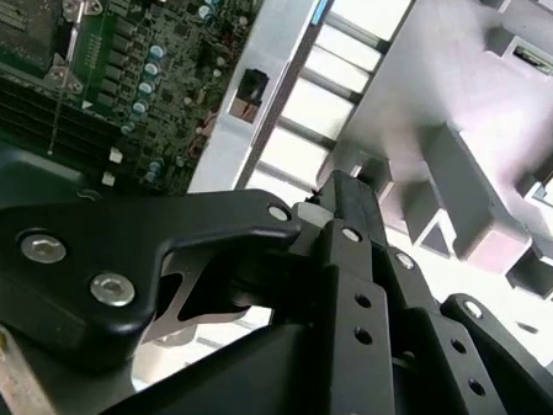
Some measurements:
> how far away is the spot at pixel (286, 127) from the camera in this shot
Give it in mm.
371 mm
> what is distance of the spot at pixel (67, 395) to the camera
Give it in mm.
68 mm
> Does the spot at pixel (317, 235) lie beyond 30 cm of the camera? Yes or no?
no
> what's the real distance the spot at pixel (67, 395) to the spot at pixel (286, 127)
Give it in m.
0.317 m
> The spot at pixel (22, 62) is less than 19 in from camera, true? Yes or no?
yes
